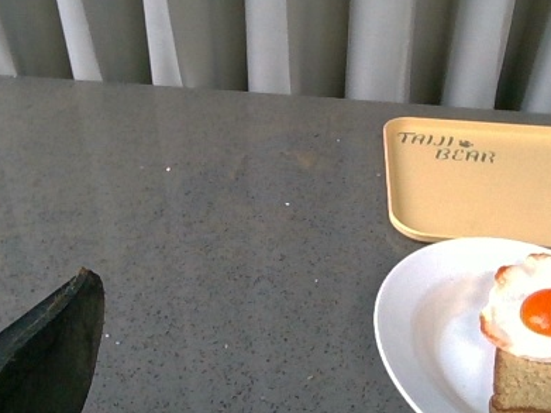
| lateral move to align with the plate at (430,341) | Right by 10cm |
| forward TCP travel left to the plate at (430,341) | 20cm |
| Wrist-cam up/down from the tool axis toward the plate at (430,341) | Down |
